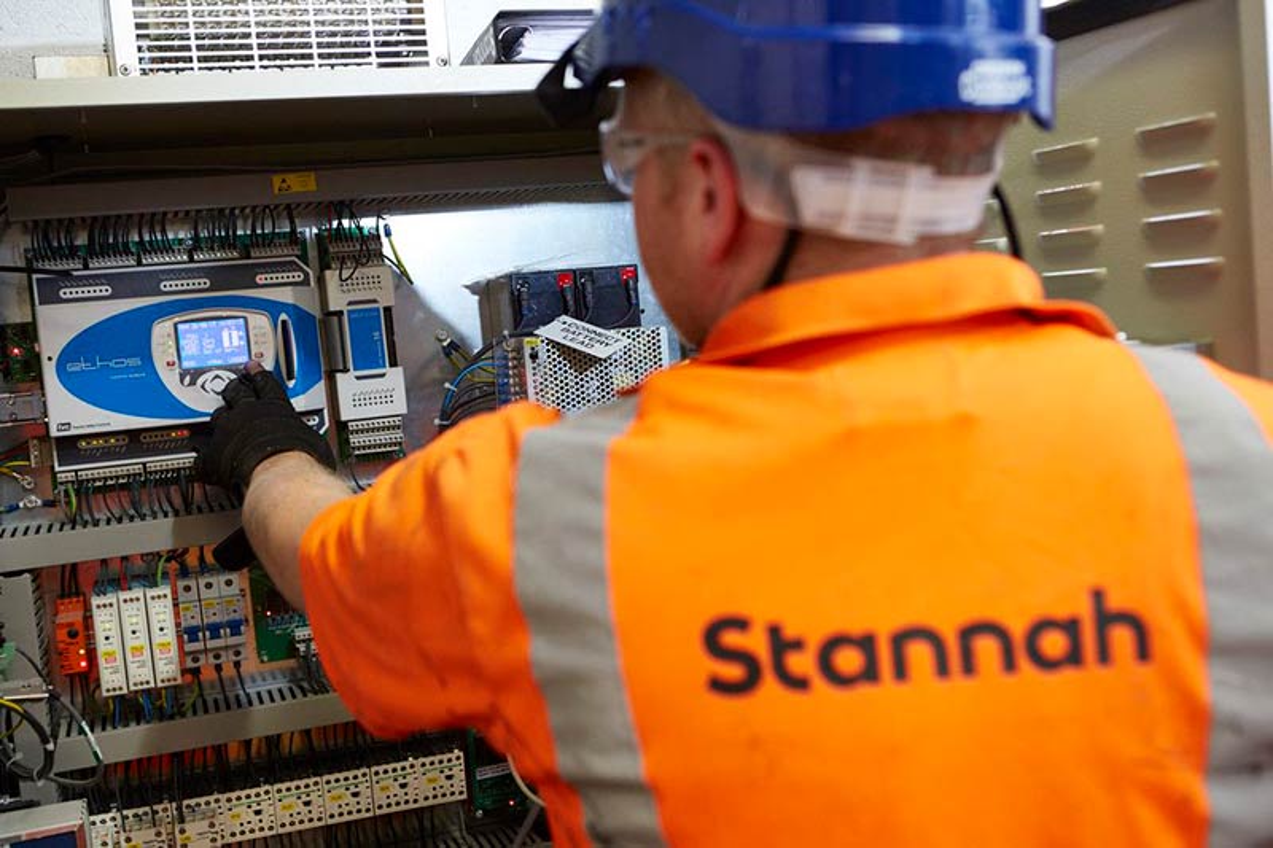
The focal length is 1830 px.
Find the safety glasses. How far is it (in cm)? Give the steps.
Location: (632, 151)
Endpoints: (605, 164), (699, 136)
Size in pixels = sqrt((699 - 605)**2 + (164 - 136)**2) = 98 px
Actual size ~ 5.5 cm
Depth = focal length * actual size / size in pixels = 1830 * 5.5 / 98 = 102.7 cm
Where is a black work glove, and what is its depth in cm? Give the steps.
Location: (256, 431)
Endpoints: (199, 465), (293, 409)
Size in pixels = sqrt((293 - 199)**2 + (465 - 409)**2) = 109 px
Actual size ~ 8.5 cm
Depth = focal length * actual size / size in pixels = 1830 * 8.5 / 109 = 142.7 cm
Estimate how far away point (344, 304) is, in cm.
166.0
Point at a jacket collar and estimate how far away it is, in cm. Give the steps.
Location: (893, 304)
Endpoints: (712, 333), (1093, 307)
Size in pixels = sqrt((1093 - 712)**2 + (333 - 307)**2) = 382 px
Actual size ~ 19.6 cm
Depth = focal length * actual size / size in pixels = 1830 * 19.6 / 382 = 93.9 cm
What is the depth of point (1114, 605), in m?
0.900
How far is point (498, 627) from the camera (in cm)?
93.8
